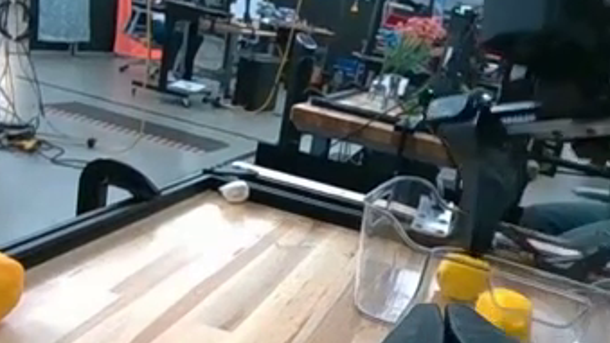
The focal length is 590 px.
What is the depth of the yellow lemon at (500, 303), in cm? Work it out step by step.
Real size ≈ 4.9 cm
Opposite edges: (485, 293), (529, 324)
Apparent size = √((529 - 485)² + (324 - 293)²) = 54 px
Distance from the camera = focal length × real size / apparent size = 590 × 4.9 / 54 = 53.5 cm
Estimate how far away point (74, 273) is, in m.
0.49
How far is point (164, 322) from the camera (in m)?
0.46
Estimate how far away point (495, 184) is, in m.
0.35
